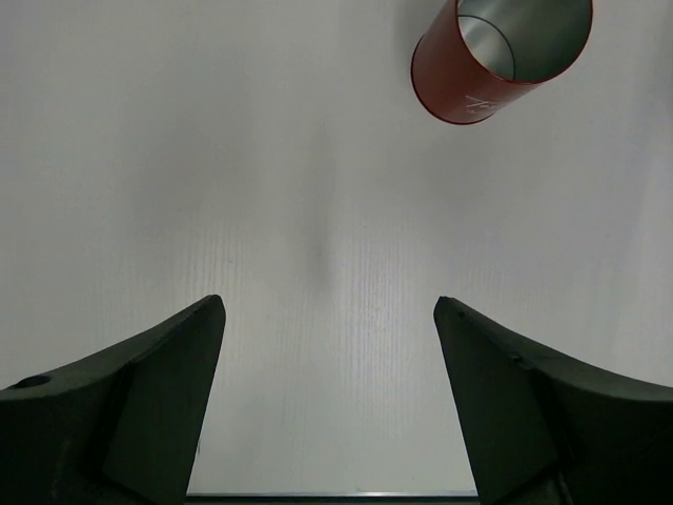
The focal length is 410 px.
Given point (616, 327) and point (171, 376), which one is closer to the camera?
point (171, 376)

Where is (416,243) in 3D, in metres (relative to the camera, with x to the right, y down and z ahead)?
(0.065, -0.011, 0.341)

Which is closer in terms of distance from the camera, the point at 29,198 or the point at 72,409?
the point at 72,409

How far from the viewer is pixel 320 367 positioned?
1.119 ft

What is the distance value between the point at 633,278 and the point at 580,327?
0.064 meters

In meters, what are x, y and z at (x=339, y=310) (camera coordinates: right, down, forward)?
(0.001, 0.045, 0.339)

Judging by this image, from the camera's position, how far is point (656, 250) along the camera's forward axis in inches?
14.09

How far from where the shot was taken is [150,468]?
9.2cm

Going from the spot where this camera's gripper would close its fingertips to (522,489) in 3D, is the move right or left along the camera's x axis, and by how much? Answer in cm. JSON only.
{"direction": "right", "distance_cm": 4.1}

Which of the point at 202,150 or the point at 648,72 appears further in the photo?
the point at 648,72

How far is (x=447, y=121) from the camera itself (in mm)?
335

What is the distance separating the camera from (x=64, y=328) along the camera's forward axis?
322 millimetres

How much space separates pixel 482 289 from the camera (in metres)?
0.348

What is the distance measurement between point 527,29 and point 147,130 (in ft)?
0.974

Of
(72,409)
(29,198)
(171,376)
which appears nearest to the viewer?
(72,409)

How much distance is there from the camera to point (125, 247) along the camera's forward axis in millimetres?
322

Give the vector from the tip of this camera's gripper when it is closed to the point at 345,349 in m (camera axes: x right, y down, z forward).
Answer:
(0.008, 0.059, 0.193)

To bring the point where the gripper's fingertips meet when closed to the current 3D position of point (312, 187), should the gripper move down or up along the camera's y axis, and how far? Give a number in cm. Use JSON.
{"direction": "up", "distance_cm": 7.4}

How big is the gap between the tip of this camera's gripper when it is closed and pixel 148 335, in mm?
64

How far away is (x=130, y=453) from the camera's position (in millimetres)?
84

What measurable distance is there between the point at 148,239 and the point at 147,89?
0.381 feet

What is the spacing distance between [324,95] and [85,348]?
278 mm

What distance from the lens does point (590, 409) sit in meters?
0.063

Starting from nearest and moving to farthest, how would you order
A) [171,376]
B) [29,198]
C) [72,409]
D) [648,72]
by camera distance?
[72,409] < [171,376] < [29,198] < [648,72]

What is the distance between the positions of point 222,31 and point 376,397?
321 millimetres

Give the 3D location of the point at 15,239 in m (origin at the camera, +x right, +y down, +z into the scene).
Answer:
(-0.251, -0.013, 0.315)

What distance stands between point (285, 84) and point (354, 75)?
0.184ft
